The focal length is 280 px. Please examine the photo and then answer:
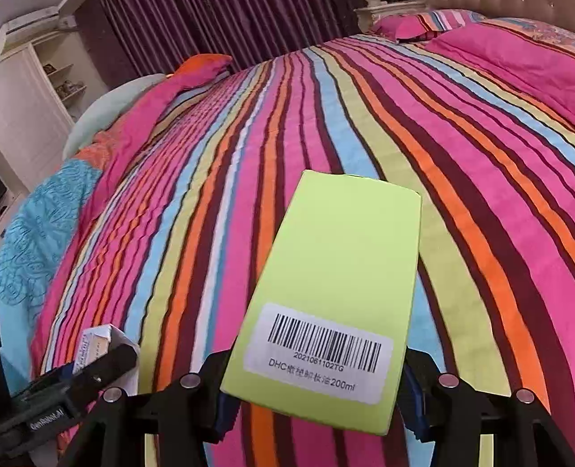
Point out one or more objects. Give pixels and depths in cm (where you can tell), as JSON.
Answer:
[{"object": "lime-green box", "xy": [342, 286], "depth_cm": 7.7}, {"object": "pink pillow", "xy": [561, 98]}]

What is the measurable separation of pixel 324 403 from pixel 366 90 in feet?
1.658

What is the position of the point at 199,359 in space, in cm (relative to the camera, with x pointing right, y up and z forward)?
(-7.3, -9.9, 19.8)

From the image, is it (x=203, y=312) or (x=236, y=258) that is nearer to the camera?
(x=203, y=312)

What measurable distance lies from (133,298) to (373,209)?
0.308 meters

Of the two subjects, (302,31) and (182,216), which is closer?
(182,216)

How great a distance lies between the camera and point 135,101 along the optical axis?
0.765 m

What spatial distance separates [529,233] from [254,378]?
0.217m

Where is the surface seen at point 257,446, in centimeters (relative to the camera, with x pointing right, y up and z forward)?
(-2.4, -13.5, 13.7)

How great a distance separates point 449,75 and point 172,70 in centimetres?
272.7

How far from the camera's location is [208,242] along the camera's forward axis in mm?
298

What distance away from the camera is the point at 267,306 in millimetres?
75

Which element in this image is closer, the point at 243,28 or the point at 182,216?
the point at 182,216

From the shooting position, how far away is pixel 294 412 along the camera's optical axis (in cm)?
5.9

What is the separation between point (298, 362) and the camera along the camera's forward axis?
6.5 centimetres

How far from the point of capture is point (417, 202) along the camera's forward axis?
92 millimetres

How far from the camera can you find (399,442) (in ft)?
0.361

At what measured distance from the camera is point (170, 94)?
830 millimetres
